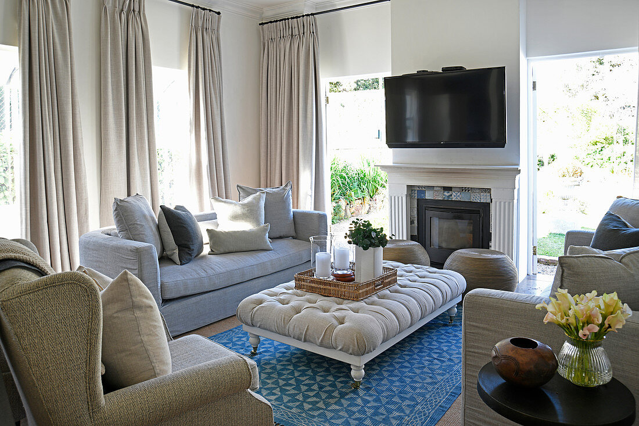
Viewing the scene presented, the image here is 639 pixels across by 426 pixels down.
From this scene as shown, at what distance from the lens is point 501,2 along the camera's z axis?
14.9ft

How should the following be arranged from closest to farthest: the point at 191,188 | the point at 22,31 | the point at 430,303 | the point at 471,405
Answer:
the point at 471,405
the point at 430,303
the point at 22,31
the point at 191,188

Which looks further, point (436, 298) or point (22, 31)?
point (22, 31)

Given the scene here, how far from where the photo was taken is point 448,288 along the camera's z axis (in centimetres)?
343

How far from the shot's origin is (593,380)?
1.50 m

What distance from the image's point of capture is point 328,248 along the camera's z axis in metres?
3.38

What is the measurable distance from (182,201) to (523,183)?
3529 millimetres

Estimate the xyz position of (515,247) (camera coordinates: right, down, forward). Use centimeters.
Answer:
(179, 31, 465)

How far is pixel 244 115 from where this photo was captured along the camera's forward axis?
6156 millimetres

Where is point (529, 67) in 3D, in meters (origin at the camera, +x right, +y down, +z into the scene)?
(1.96, -1.36, 4.74)

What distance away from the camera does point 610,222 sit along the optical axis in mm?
2939

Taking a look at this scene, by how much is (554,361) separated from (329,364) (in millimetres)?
1729

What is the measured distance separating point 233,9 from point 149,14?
3.81 feet

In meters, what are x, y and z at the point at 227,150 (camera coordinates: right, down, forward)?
(-1.06, -0.72, 5.84)

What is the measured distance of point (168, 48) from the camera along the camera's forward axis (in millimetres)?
5219

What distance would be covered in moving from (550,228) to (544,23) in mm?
1917

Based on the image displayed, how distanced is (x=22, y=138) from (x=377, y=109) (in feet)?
15.8

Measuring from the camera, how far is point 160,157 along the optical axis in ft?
17.7

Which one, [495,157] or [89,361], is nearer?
[89,361]

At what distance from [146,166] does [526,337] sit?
3.95 meters

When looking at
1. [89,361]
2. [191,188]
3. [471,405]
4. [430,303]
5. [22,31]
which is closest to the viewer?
[89,361]

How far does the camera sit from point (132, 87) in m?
4.68

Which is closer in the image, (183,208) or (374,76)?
(183,208)
